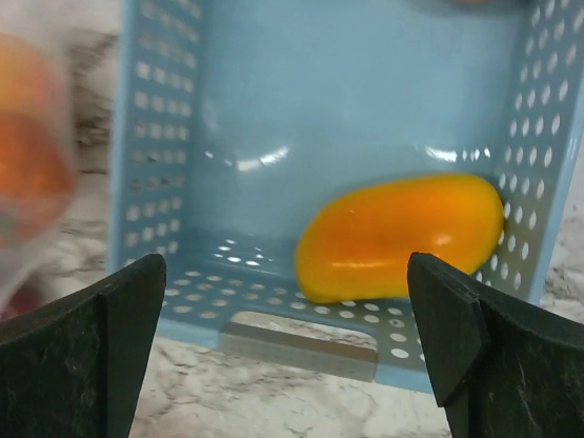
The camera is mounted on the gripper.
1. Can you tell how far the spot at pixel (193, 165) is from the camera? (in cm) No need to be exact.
28 centimetres
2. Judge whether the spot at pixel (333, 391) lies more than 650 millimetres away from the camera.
nope
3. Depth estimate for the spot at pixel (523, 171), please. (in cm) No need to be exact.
21 centimetres
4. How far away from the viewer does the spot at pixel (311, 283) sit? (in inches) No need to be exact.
9 inches
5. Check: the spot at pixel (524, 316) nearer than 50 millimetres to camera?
nope
